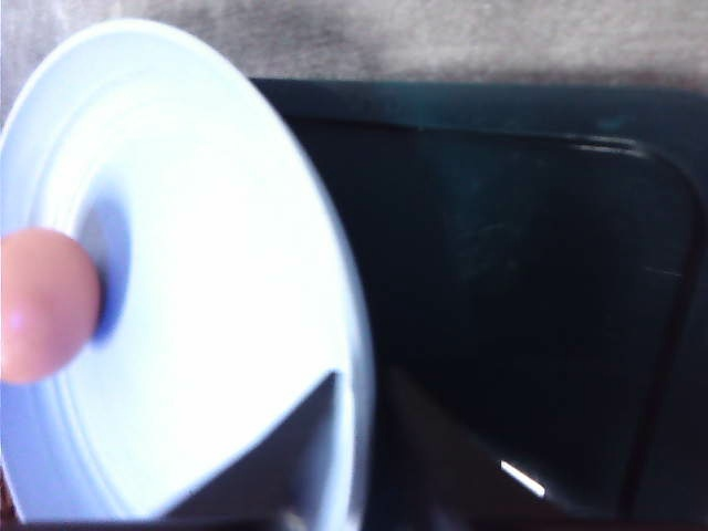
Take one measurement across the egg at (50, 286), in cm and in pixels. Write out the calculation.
True size ≈ 4.9 cm
Endpoints: (50, 230), (50, 374)
Size in the image = 374 - 230 = 144 px
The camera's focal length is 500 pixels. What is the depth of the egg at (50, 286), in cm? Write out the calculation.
Distance from the camera = focal length × true size / size in the image = 500 × 4.9 / 144 = 17.0 cm
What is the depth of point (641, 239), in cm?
9.2
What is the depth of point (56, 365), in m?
0.172
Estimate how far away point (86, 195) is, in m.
0.187
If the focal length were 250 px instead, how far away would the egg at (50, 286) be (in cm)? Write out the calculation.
Distance from the camera = focal length × true size / size in the image = 250 × 4.9 / 144 = 8.5 cm
